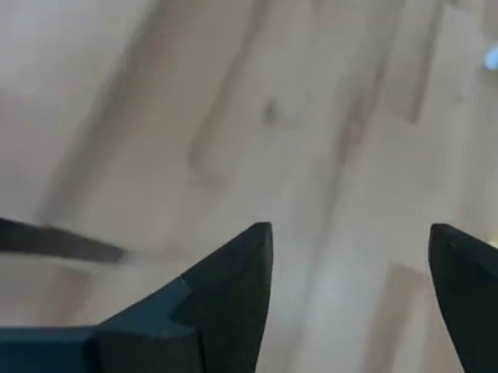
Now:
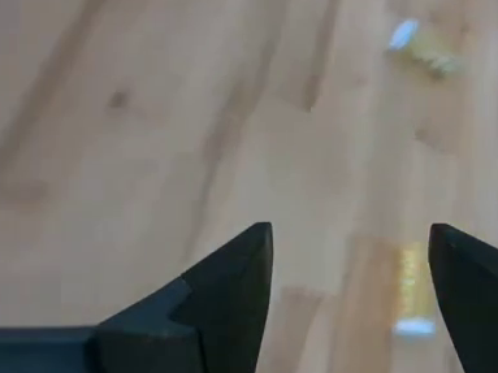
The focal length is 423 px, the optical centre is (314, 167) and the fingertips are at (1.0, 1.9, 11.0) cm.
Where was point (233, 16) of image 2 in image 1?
[352, 43]
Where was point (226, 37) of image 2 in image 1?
[348, 61]
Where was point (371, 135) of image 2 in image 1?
[466, 143]
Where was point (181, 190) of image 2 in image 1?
[315, 186]
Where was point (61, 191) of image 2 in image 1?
[233, 181]
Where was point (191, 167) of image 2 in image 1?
[323, 167]
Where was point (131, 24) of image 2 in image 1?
[277, 52]
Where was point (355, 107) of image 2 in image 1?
[454, 117]
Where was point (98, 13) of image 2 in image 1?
[252, 44]
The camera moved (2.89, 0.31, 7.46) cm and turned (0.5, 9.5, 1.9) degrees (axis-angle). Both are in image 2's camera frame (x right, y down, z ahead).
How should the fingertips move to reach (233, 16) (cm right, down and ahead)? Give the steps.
Same point in image 1: (352, 43)
Lens distortion: small
With the camera's turn undone = (352, 43) rotated by (-0.5, -9.5, -1.9) degrees = (278, 47)
Shift in x = 278 - 233 = 45 px
Pixels from centre = 278 - 314 = -36 px
Depth = (focal length · move right - pixels from centre · move ahead) / shift = (423 · 2.89 - (-36) · 7.46) / 45 = (1222.47 - (-268.56)) / 45 = 1491.03 / 45 = 33.1 cm
Right of the camera = (x - centre x) · depth / focal length = (233 - 314) · 33.1 / 423 = -6.3 cm
Down from the camera = (y - centre y) · depth / focal length = (16 - 167) · 33.1 / 423 = -11.8 cm
From the fingertips = (right, down, depth) - fingertips = (-6.3, -11.8, 33.1) - (1.0, 1.9, 11.0) = (-7.3, -13.7, 22.1) cm
Is that point where the fingertips would close? no
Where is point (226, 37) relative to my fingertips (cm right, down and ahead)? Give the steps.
Same point in image 1: (348, 61)
Lens distortion: small
With the camera's turn undone = (348, 61) rotated by (-0.5, -9.5, -1.9) degrees = (274, 65)
Shift in x = 274 - 226 = 48 px
Pixels from centre = 274 - 314 = -40 px
Depth = (focal length · move right - pixels from centre · move ahead) / shift = (423 · 2.89 - (-40) · 7.46) / 48 = (1222.47 - (-298.4)) / 48 = 1520.87 / 48 = 31.7 cm
Right of the camera ≈ -6.6 cm
Down from the camera ≈ -9.9 cm
From the fingertips = (right, down, depth) - fingertips = (-6.6, -9.9, 31.7) - (1.0, 1.9, 11.0) = (-7.6, -11.8, 20.7) cm
Is that point where the fingertips would close? no
